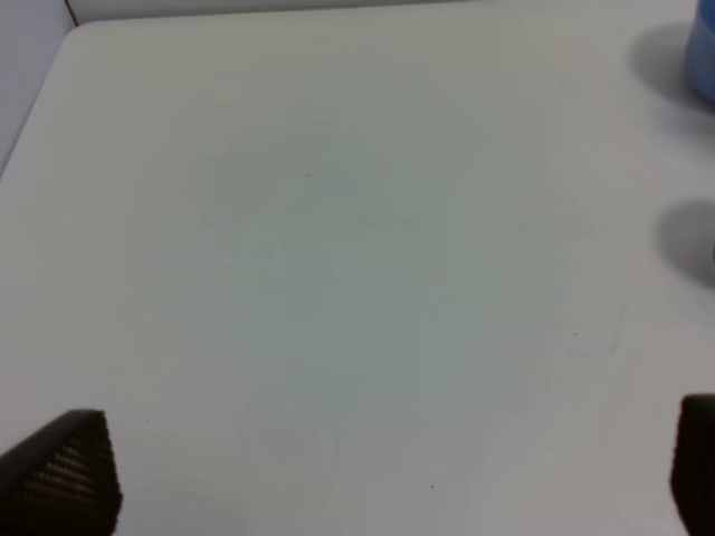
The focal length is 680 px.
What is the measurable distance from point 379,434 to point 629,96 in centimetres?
34.3

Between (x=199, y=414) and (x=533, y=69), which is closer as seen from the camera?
(x=199, y=414)

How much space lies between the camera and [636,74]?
54.8 cm

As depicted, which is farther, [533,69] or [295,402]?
[533,69]

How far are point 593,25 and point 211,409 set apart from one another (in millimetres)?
465

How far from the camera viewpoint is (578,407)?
0.36 m

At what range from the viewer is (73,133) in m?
0.54

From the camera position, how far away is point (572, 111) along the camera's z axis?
0.52 metres

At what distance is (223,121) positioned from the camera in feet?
1.77

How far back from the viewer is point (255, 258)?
0.44 m

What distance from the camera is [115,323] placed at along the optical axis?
1.357ft

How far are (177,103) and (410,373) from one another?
1.037 feet

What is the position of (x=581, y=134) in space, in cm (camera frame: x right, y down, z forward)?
(16.6, -9.5, 50.3)

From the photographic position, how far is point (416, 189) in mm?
476

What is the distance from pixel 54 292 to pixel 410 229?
9.10 inches

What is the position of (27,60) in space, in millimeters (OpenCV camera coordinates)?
(-274, -169, 571)

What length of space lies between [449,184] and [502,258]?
0.07 m

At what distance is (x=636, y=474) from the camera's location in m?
0.34

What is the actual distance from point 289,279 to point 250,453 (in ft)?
0.38

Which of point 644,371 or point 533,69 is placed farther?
point 533,69

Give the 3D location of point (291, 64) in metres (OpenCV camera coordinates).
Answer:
(-0.056, -0.172, 0.585)
